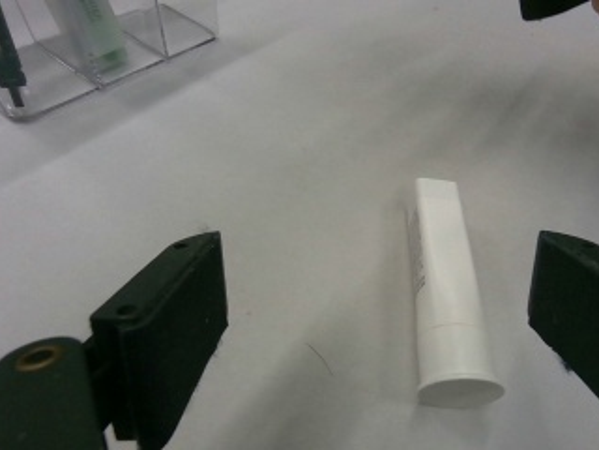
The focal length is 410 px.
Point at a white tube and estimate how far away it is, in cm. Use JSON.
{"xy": [461, 385], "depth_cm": 12.2}
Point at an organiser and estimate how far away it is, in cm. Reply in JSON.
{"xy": [49, 49], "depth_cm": 17.9}
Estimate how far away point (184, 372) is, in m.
0.075
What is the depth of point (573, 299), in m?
0.084
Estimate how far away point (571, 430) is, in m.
0.138
